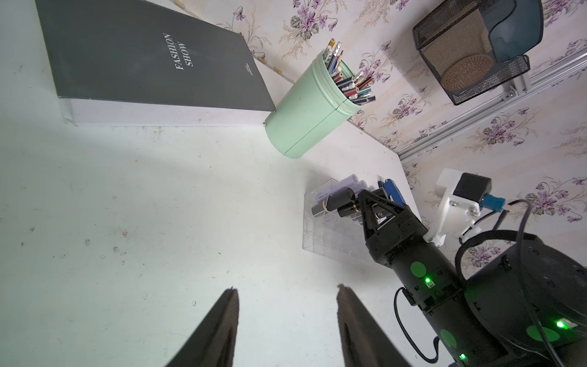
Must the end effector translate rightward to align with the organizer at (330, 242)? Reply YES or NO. YES.
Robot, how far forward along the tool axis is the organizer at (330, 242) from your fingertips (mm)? 234 millimetres.
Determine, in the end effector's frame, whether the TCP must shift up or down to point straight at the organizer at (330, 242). Down.
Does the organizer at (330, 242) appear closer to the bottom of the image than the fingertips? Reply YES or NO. NO.
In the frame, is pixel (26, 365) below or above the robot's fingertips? Below.
